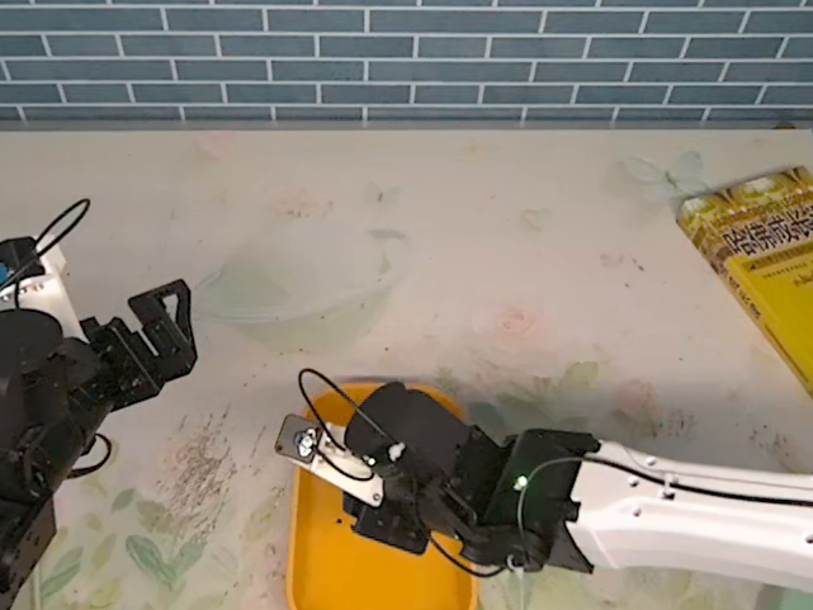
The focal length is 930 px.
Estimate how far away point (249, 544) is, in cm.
88.5
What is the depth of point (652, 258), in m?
1.106
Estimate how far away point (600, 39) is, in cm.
117.4
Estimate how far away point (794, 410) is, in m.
0.996
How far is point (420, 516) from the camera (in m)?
0.670
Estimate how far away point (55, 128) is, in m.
1.266
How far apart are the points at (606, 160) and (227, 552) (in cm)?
67.5
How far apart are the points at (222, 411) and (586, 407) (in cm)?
38.0
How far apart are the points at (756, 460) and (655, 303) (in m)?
0.202
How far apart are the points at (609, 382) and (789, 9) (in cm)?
51.6
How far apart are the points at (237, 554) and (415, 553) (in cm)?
22.2
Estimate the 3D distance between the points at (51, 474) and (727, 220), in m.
0.820
